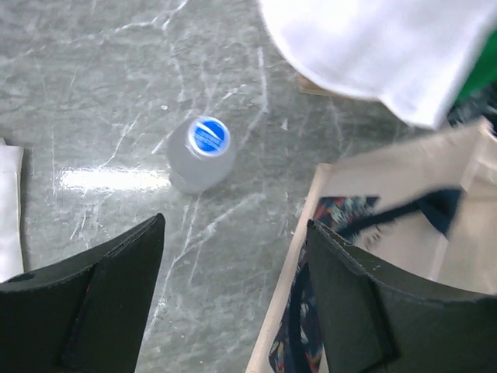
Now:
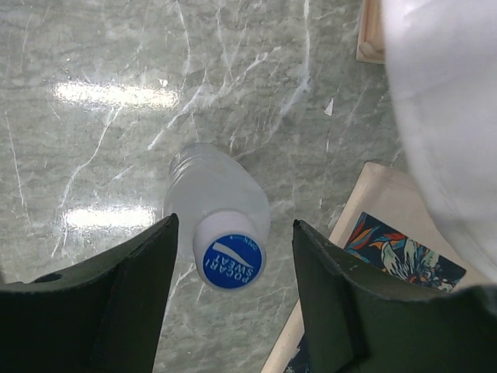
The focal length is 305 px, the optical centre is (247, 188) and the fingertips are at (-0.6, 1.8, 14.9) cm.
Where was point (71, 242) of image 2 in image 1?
[87, 227]
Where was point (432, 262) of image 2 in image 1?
[363, 203]
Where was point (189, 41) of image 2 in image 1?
[182, 81]
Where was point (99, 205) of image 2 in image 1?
[112, 195]
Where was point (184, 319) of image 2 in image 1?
[178, 301]
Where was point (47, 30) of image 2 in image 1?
[88, 75]
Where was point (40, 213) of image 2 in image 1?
[66, 202]
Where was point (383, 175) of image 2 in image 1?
[330, 170]
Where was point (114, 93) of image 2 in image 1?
[129, 114]
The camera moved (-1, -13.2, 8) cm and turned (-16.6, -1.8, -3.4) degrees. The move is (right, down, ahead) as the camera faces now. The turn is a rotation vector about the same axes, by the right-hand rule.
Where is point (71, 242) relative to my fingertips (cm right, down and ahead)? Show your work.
In image 1: (87, 227)
Lens distortion: small
Corrected for the turn = (87, 227) rotated by (16.6, 1.8, 3.4) degrees = (98, 129)
Parallax in y = 129 - 242 = -113 px
Pixels from centre = 129 - 188 = -59 px
Depth = (focal length · move down - pixels from centre · move ahead) / parallax = (305 · (-13.2) - (-59) · 8) / (-113) = (-4026 - (-472)) / (-113) = -3554 / (-113) = 31.5 cm
Right of the camera ≈ -18.4 cm
Down from the camera ≈ 5.7 cm
Offset = (right, down, depth) - fingertips = (-18.4, 5.7, 31.5) - (-0.6, 1.8, 14.9) = (-17.8, 3.9, 16.6) cm
Between the fingers? no
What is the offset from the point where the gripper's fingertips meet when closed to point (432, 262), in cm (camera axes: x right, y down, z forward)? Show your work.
In image 1: (363, 203)
Lens distortion: small
Corrected for the turn = (363, 203) rotated by (16.6, 1.8, 3.4) degrees = (379, 120)
Parallax in y = 120 - 262 = -142 px
Pixels from centre = 120 - 188 = -68 px
Depth = (focal length · move down - pixels from centre · move ahead) / parallax = (305 · (-13.2) - (-68) · 8) / (-142) = (-4026 - (-544)) / (-142) = -3482 / (-142) = 24.5 cm
Right of the camera ≈ 15.1 cm
Down from the camera ≈ 6.0 cm
Offset = (right, down, depth) - fingertips = (15.1, 6.0, 24.5) - (-0.6, 1.8, 14.9) = (15.7, 4.2, 9.6) cm
Between the fingers? no
